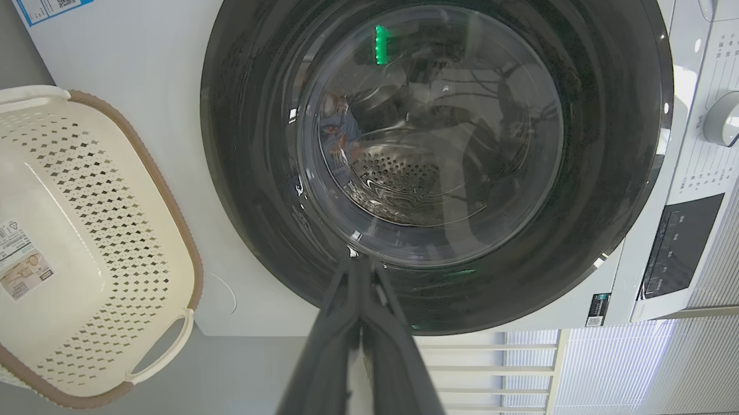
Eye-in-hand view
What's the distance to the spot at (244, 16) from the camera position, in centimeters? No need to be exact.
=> 29 cm
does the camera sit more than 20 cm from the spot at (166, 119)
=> yes
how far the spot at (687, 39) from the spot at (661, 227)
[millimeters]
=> 200 mm
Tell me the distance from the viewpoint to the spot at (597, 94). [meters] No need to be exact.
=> 0.29 m
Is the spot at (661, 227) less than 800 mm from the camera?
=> yes
